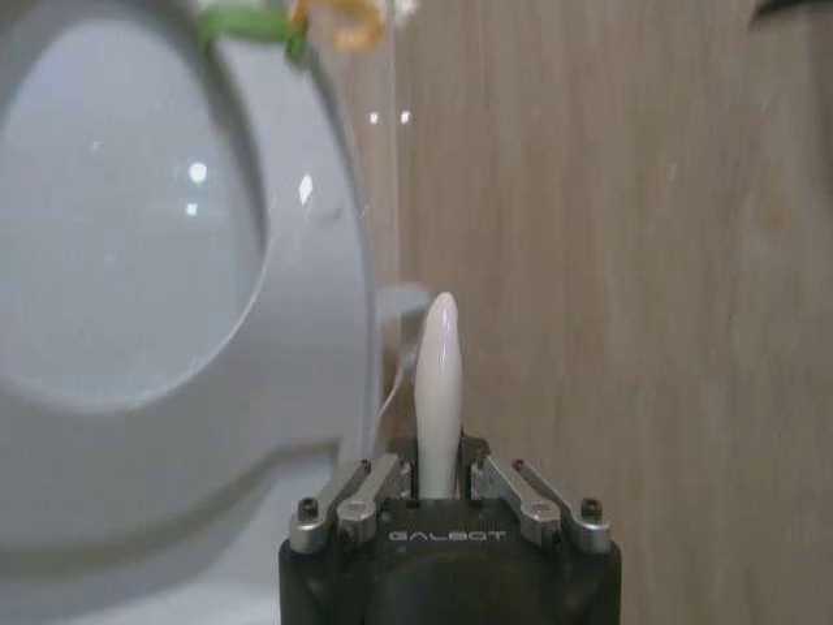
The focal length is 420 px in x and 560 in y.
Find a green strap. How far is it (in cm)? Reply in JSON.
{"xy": [273, 33], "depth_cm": 40.2}
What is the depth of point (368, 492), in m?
0.136
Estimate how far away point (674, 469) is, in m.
0.454
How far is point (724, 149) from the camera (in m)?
0.428
